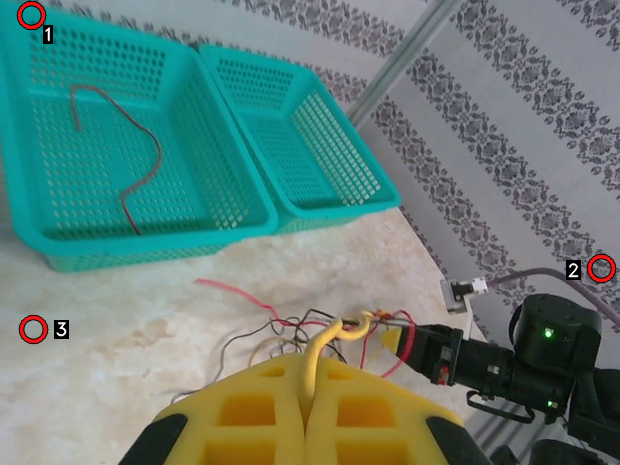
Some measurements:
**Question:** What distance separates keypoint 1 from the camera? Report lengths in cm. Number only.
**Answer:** 45.0

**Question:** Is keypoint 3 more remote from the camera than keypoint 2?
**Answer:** no

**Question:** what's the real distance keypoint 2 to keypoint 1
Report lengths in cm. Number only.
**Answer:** 92.0

